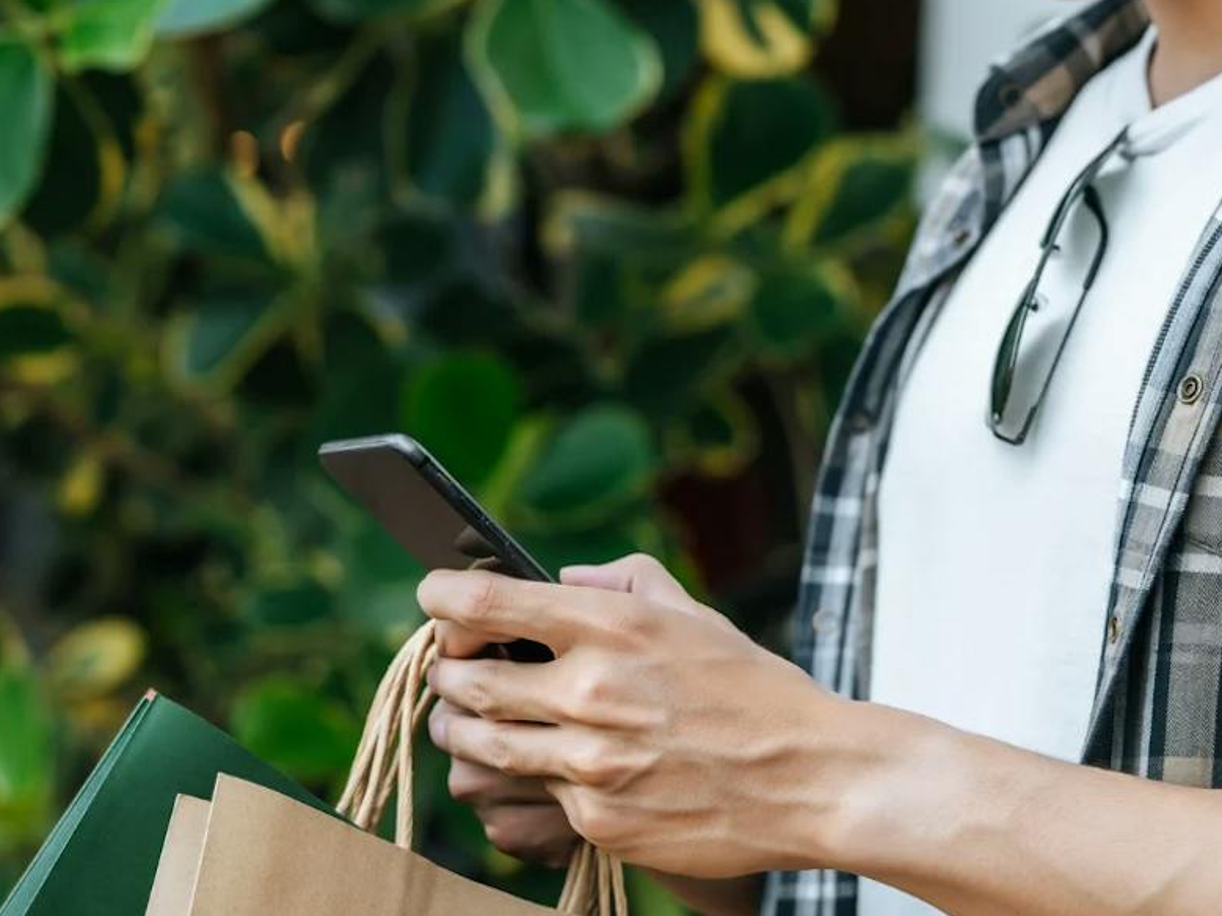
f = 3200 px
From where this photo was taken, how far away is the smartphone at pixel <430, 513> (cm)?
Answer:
From the lens, the smartphone at pixel <430, 513> is about 99.3 centimetres away.
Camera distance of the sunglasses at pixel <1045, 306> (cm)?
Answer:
Relative to the camera, the sunglasses at pixel <1045, 306> sits at a depth of 111.0 centimetres.
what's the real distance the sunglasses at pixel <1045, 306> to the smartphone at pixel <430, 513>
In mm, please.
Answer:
The distance of the sunglasses at pixel <1045, 306> from the smartphone at pixel <430, 513> is about 247 millimetres.
